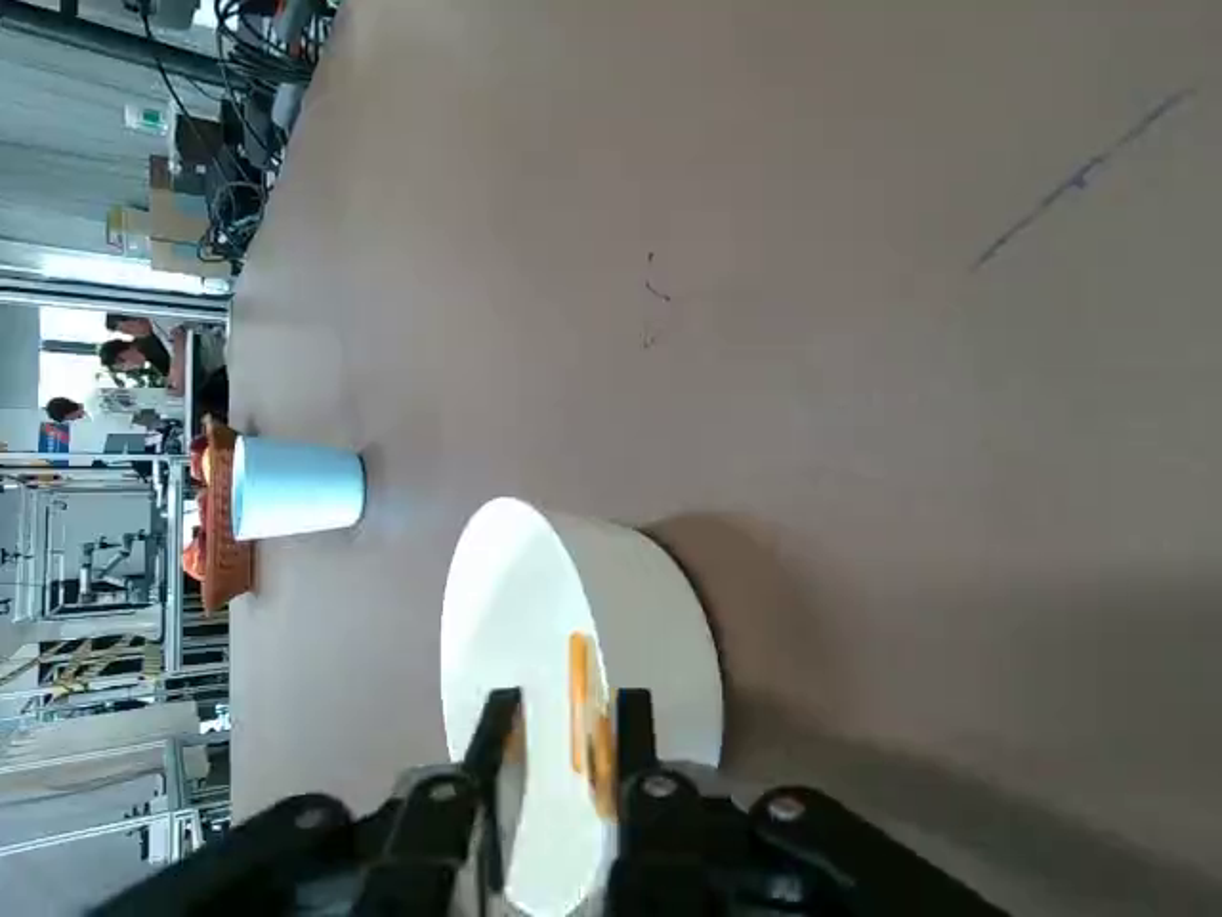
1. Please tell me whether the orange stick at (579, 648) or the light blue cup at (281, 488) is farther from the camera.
The light blue cup.
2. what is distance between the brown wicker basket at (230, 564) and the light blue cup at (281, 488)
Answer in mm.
Roughly 702 millimeters.
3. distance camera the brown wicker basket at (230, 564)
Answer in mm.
Roughly 1105 millimeters.
